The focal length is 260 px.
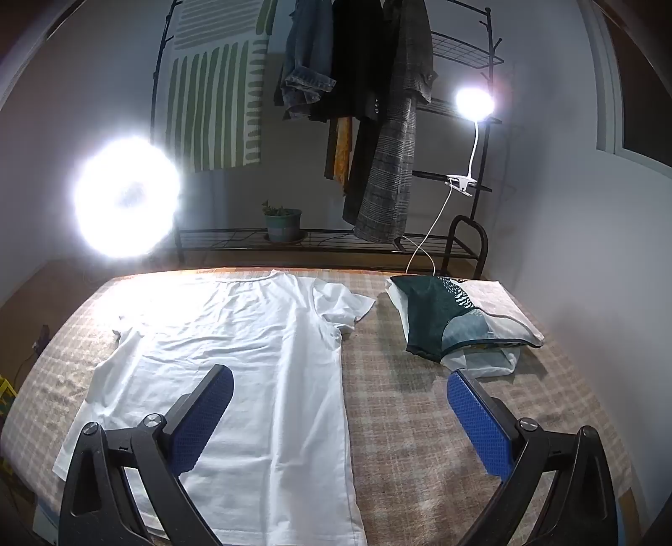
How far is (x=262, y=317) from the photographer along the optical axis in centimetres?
43.8

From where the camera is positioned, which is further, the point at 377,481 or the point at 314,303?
the point at 314,303

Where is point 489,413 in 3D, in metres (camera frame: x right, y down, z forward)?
(0.054, 0.044, 0.072)

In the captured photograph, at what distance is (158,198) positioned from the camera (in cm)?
53.9

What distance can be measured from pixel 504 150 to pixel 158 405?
1773 millimetres

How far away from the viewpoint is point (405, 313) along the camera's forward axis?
0.412m

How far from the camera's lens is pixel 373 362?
360mm

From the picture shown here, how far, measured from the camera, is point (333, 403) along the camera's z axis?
300 millimetres

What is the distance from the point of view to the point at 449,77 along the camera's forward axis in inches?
33.93

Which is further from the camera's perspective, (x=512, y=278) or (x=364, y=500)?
(x=512, y=278)

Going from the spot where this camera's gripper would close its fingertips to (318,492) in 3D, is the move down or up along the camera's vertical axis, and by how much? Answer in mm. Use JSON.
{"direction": "down", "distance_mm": 171}

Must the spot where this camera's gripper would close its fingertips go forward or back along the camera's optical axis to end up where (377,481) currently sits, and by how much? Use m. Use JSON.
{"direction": "forward", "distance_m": 0.083}

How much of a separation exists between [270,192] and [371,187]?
2.867 ft

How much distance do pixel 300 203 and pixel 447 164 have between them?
944mm

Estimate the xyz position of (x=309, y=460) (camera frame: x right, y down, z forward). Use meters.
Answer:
(-0.030, 0.187, 0.236)

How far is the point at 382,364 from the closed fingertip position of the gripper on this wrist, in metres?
0.248

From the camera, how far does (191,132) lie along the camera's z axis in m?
0.785

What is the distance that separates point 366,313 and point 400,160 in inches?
20.83

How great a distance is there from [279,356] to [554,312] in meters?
1.160

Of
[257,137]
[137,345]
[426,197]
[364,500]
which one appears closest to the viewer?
[364,500]

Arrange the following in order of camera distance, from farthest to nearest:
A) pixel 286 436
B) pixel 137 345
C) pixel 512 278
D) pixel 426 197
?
pixel 426 197
pixel 512 278
pixel 137 345
pixel 286 436

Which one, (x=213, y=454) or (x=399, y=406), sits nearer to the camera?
(x=213, y=454)

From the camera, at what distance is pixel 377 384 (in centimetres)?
32.6

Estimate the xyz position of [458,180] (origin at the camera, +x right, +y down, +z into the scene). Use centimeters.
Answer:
(44.6, -39.6, 82.0)

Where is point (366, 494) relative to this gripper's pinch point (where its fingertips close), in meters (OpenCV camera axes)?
(0.028, 0.172, 0.071)

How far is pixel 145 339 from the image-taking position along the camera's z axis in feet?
1.220

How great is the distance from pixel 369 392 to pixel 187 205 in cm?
165.4
